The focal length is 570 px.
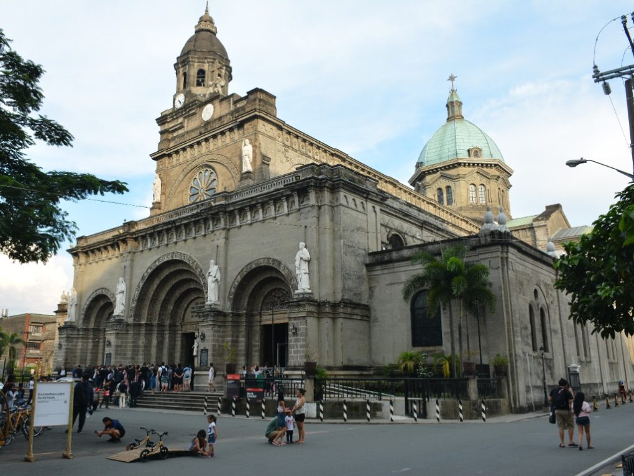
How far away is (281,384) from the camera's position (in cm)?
2416

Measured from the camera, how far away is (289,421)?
1491 centimetres

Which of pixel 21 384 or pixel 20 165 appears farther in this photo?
pixel 21 384

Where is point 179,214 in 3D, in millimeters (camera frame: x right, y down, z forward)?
(-9077, -1523, 37531)

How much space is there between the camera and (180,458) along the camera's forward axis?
12570mm

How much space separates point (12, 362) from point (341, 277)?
4969 centimetres

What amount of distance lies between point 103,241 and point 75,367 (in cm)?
941

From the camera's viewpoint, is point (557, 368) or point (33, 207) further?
point (557, 368)

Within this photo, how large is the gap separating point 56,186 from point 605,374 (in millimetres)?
35283

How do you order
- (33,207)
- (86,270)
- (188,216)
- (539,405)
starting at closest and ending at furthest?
(33,207) < (539,405) < (188,216) < (86,270)

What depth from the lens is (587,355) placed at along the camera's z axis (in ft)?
115

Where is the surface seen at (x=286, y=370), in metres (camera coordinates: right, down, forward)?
(-1.49, 6.42, 27.47)

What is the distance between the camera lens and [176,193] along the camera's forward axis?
142 ft

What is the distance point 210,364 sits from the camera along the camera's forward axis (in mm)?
31062

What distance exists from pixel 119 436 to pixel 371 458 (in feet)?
22.4

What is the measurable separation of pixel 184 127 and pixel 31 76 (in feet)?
91.9

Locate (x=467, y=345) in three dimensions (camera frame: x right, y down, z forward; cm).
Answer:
(704, 503, 2648)

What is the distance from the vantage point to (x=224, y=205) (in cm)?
3384

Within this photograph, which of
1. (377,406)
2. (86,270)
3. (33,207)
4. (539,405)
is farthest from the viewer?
(86,270)

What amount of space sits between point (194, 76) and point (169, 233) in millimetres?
15030

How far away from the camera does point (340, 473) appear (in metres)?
10.5

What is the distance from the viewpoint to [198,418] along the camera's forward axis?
22.2 metres

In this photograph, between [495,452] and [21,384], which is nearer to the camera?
[495,452]
